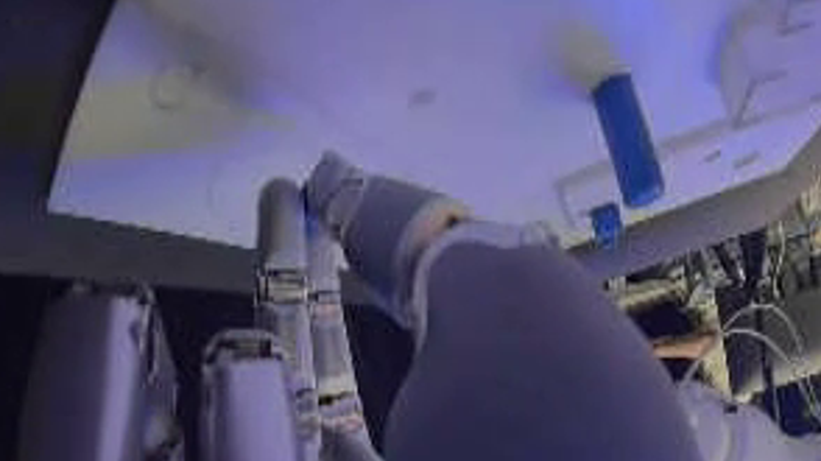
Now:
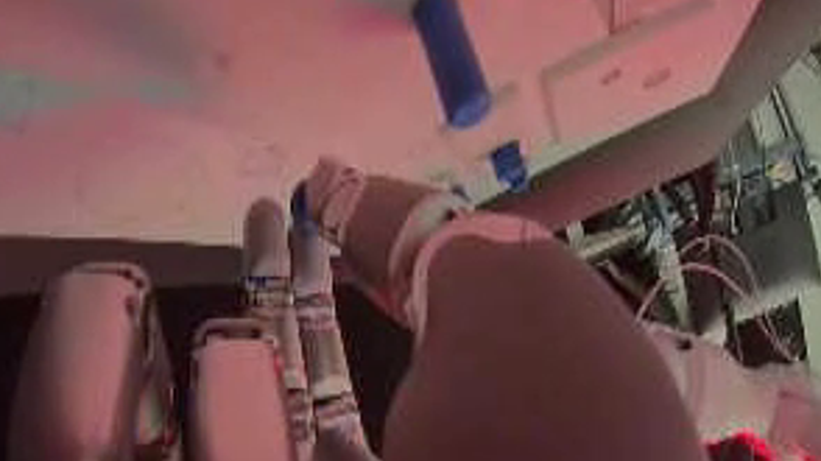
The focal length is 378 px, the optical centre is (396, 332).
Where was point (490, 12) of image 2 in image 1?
[642, 95]
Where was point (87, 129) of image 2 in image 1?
[243, 129]
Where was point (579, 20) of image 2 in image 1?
[703, 106]
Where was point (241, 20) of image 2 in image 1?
[455, 63]
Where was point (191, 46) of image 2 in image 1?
[400, 74]
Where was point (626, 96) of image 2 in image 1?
[718, 171]
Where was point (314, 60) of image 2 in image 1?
[495, 112]
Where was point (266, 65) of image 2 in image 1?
[455, 109]
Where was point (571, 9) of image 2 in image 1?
[700, 98]
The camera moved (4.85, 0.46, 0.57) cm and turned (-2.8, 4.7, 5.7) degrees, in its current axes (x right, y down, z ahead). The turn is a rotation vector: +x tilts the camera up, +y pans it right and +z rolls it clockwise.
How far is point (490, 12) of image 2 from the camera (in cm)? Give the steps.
In image 1: (642, 95)
Lens distortion: too large to triangulate
Estimated depth ≈ 12.7 cm
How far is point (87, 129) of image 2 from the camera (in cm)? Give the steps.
In image 1: (243, 129)
Lens distortion: too large to triangulate
Estimated depth ≈ 10.9 cm
